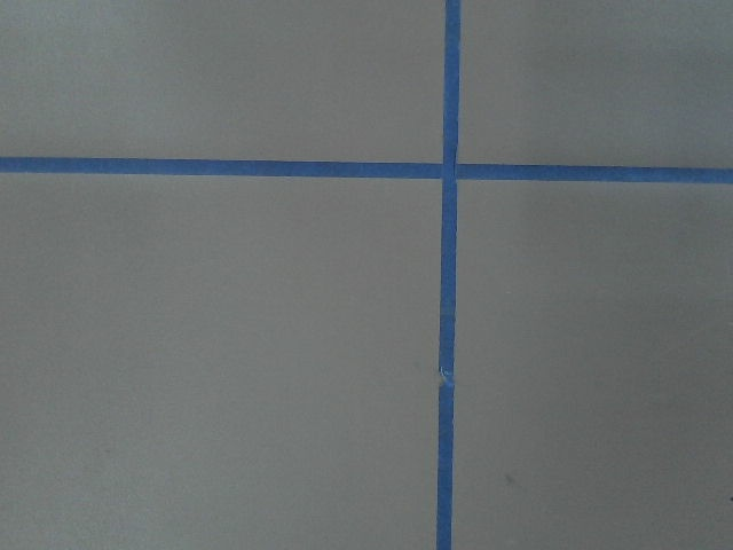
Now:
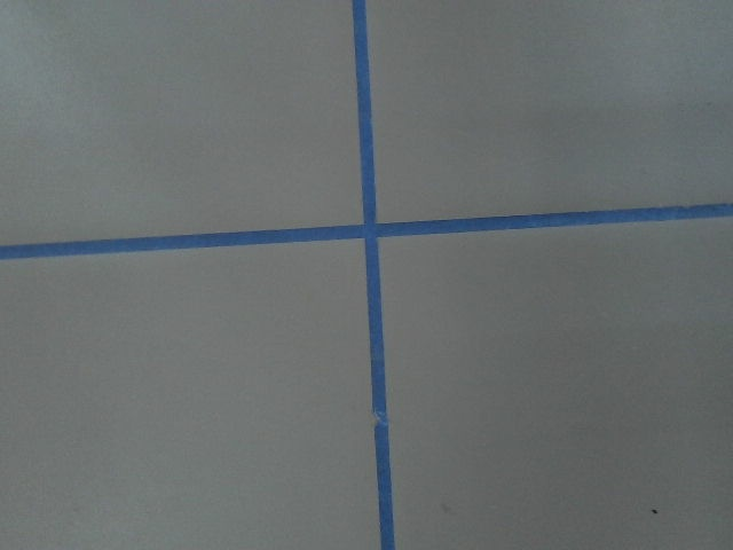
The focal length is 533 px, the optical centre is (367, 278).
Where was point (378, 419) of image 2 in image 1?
[444, 379]
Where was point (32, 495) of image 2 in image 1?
[60, 435]
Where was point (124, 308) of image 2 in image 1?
[170, 239]
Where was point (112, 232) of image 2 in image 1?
[161, 151]
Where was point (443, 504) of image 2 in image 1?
[507, 476]
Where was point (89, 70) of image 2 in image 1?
out of view
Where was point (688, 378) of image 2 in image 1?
out of view
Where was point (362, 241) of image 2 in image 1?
[439, 182]
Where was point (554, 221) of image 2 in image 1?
[656, 175]
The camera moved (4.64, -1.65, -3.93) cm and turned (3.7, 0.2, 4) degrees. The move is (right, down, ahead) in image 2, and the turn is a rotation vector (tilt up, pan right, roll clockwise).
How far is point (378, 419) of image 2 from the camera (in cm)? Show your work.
Same point in image 1: (444, 379)
Lens distortion: small
Without the rotation = (444, 379) rotated by (-3.7, -0.2, -4) degrees = (451, 409)
Disparity in x = 451 − 378 = 73 px
Pixels from centre = 451 − 367 = 84 px
Depth = (focal length × move right − pixels from centre × move ahead) ÷ disparity = (533 × 4.64 − 84 × (-3.93)) ÷ 73 = (2473.12 − (-330.12)) ÷ 73 = 2803.24 ÷ 73 = 38.4 cm
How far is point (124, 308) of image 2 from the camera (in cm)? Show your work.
Same point in image 1: (170, 239)
Lens distortion: small
Without the rotation = (170, 239) rotated by (-3.7, -0.2, -4) degrees = (167, 287)
Disparity in x = 167 − 124 = 43 px
Pixels from centre = 167 − 367 = -200 px
Depth = (focal length × move right − pixels from centre × move ahead) ÷ disparity = (533 × 4.64 − (-200) × (-3.93)) ÷ 43 = (2473.12 − 786) ÷ 43 = 1687.12 ÷ 43 = 39.2 cm
